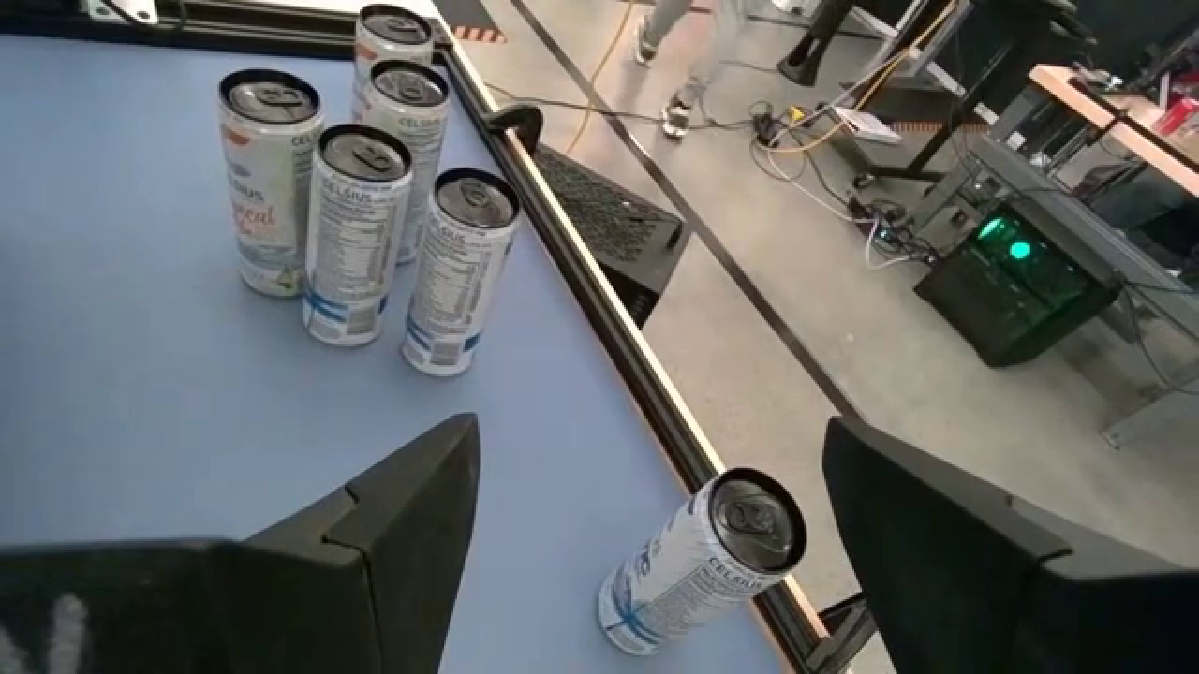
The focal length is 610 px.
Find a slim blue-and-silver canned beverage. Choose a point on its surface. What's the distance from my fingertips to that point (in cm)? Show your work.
Where the fingertips would meet: pixel (667, 440), depth ≈ 10.9 cm
Slim blue-and-silver canned beverage: pixel (725, 549), depth ≈ 28.0 cm
Ahead = object depth - fingertip depth = 28.0 - 10.9 = 17.1 cm
Right of the fingertips ≈ 4.4 cm
Down from the fingertips ≈ 8.0 cm
Distance = √(ahead² + right² + down²) = √(17.1² + 4.4² + 8.0²) = 19.4 cm
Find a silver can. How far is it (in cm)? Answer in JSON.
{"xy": [272, 118], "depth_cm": 35.2}
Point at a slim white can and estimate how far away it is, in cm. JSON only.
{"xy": [405, 109], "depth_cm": 40.8}
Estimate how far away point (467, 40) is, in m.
2.60
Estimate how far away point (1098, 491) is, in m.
2.11
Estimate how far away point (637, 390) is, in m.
0.52
